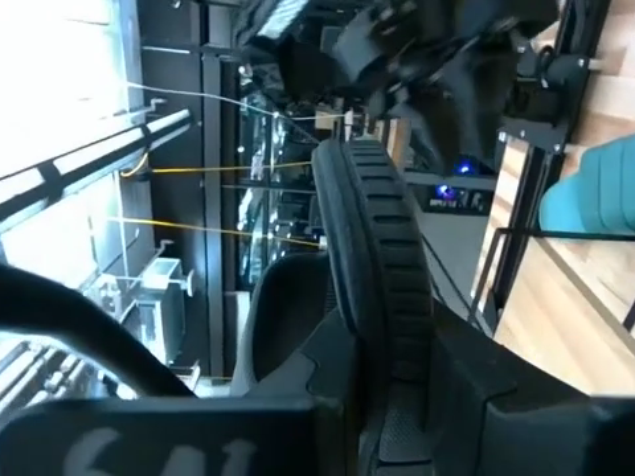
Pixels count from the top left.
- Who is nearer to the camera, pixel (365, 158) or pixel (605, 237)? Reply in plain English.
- That would be pixel (365, 158).
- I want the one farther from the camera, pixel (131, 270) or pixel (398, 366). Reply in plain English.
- Pixel (131, 270) is further away.
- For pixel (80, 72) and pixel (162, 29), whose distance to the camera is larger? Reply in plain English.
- pixel (162, 29)
